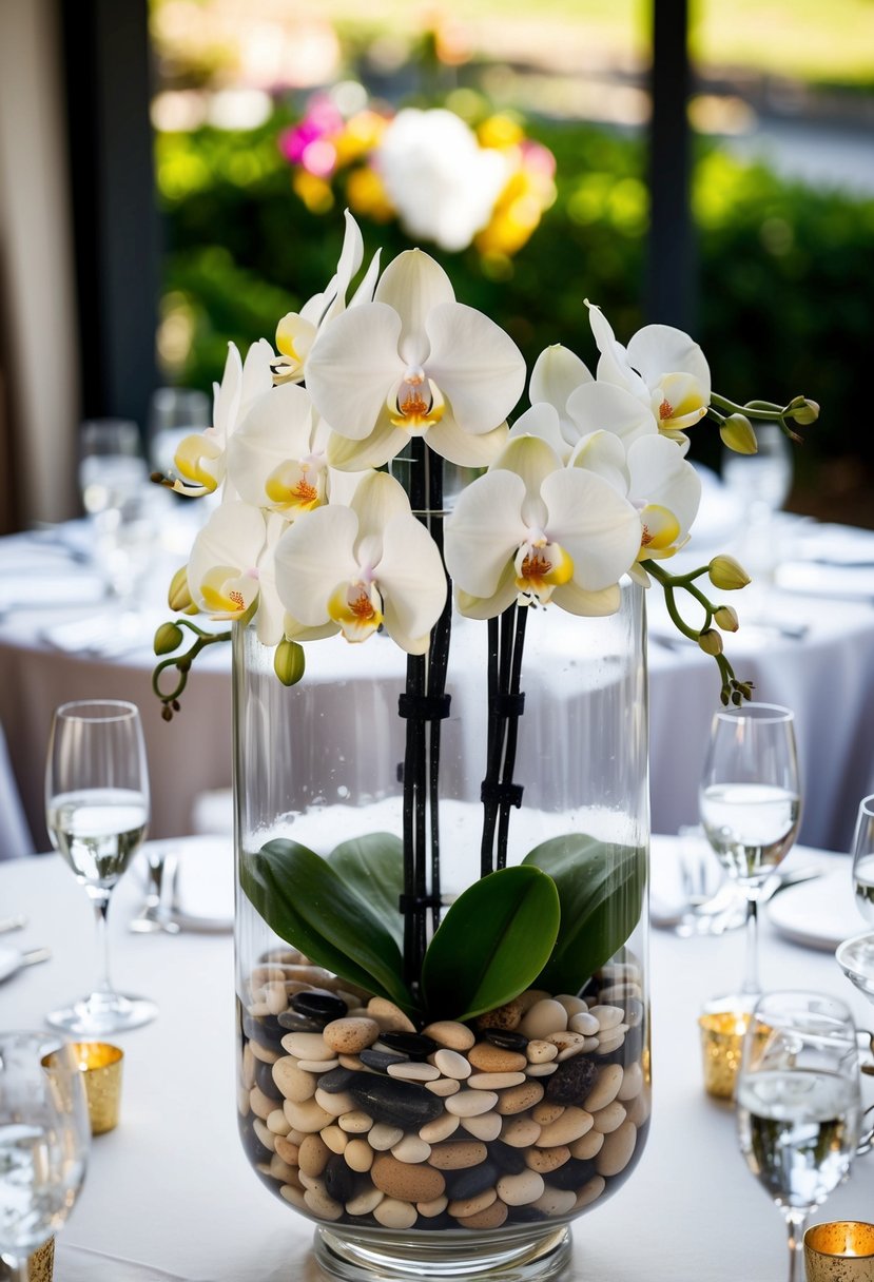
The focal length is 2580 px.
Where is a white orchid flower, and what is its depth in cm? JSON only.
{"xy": [414, 373], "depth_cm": 121.6}
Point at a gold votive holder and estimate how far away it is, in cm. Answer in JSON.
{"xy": [721, 1049], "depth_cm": 147.2}
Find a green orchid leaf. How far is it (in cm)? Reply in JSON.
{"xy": [323, 917], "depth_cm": 131.5}
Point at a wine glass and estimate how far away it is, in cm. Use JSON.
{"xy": [97, 832], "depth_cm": 157.8}
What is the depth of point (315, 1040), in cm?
127.6
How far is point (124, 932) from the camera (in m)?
1.717
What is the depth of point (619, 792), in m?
1.319
